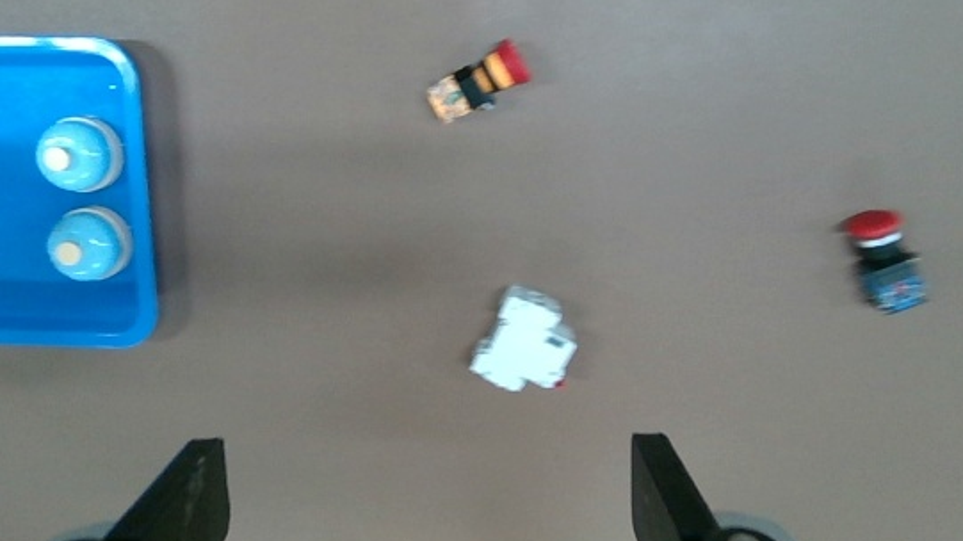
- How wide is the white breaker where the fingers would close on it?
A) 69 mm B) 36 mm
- A
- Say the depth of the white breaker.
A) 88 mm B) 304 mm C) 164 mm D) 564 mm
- D
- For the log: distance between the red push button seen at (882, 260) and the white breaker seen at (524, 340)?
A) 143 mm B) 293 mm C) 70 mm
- B
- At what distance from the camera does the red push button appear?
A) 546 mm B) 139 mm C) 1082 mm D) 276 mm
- A
